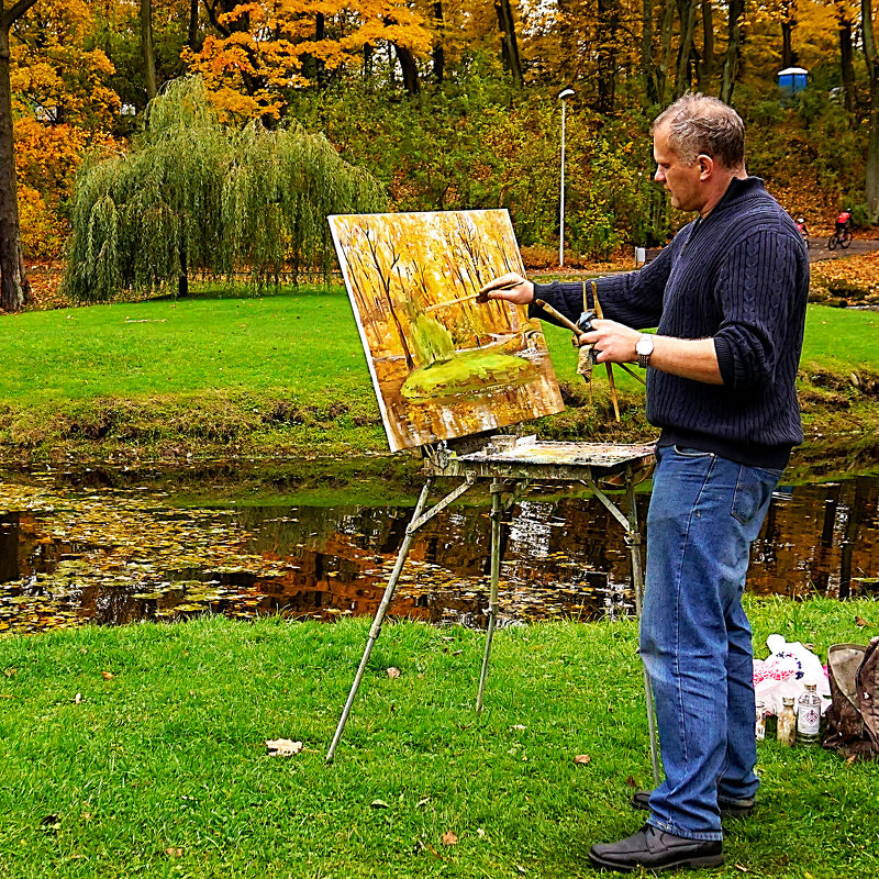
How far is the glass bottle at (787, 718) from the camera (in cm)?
456.6
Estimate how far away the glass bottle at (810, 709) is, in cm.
452.0
